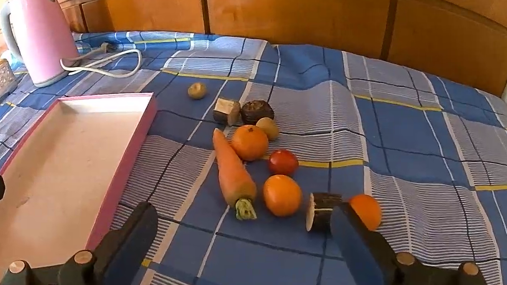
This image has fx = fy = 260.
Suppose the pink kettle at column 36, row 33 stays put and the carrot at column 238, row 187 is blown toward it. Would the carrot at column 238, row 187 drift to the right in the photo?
no
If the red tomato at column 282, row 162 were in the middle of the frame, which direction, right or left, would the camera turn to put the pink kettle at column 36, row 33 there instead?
left
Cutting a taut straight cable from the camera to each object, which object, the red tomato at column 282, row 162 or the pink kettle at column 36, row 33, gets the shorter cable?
the red tomato
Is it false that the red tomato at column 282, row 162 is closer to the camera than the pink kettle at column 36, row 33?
no
